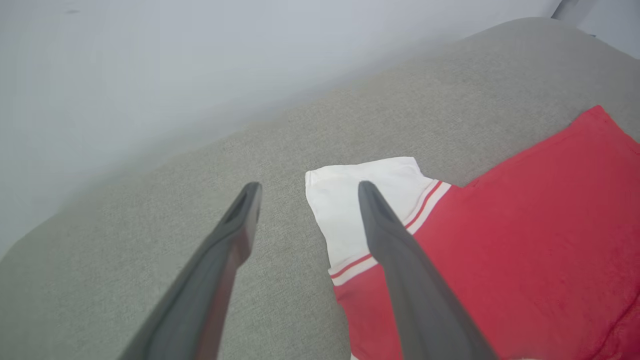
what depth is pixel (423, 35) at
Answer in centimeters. 60.3
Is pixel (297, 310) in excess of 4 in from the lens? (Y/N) Y.
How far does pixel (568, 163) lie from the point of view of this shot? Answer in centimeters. 28.9
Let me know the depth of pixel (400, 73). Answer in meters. 0.415
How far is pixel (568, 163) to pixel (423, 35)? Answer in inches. 18.2
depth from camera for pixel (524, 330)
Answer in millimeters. 213
